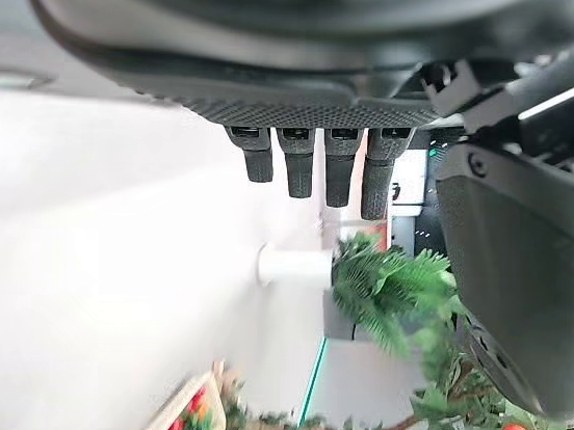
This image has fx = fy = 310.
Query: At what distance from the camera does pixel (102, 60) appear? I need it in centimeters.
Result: 6 centimetres or so.
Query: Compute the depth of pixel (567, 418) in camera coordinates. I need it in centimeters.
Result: Approximately 6 centimetres.
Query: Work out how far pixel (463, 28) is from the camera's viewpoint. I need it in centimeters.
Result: About 4 centimetres.
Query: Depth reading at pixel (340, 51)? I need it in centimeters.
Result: Pixel (340, 51) sits about 5 centimetres away.
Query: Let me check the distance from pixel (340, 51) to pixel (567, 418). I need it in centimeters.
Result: Best guess: 9 centimetres.
